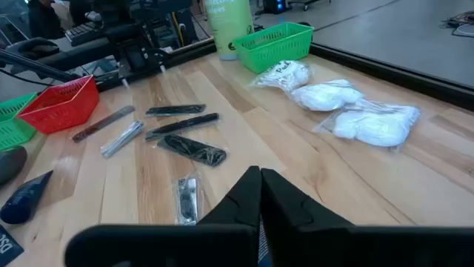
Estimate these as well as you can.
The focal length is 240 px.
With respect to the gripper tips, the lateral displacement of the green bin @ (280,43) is 75 mm to the right.
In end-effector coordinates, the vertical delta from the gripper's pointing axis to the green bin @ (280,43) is 58 mm up.
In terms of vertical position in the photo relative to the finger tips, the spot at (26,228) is further down.
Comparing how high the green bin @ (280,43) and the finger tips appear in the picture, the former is higher.
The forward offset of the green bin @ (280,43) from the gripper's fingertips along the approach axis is 421 mm.
